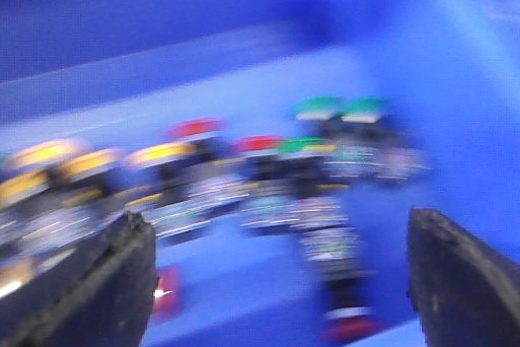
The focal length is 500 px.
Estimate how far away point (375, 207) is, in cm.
41.7
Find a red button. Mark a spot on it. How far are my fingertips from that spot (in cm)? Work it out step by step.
Where the fingertips would meet: pixel (275, 273), depth ≈ 11.6 cm
Red button: pixel (201, 126), depth ≈ 40.8 cm
Ahead = object depth - fingertip depth = 40.8 - 11.6 = 29.2 cm
Right of the fingertips ≈ -6.2 cm
Down from the fingertips ≈ -3.7 cm
Straight-line distance = sqrt(ahead^2 + right^2 + down^2) = sqrt(29.2^2 + (-6.2)^2 + (-3.7)^2) = 30.1 cm
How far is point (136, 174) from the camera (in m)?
0.412
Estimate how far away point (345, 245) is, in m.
0.372
